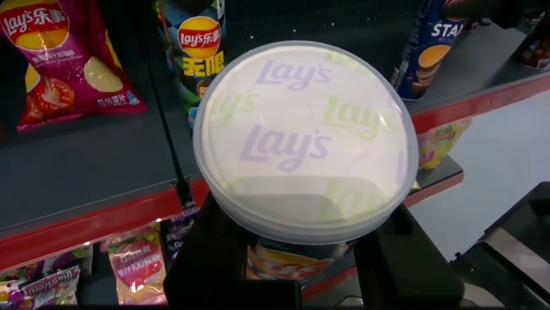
From the camera, how far is the point at (x=108, y=194) in mm? Number only. Answer: 328
How far does the point at (x=514, y=63) lie from the point of view of this shot in mm? Number only. Answer: 584
Is the point at (x=528, y=88) nearer the camera than the point at (x=416, y=33) is? Reply YES or NO. Answer: NO
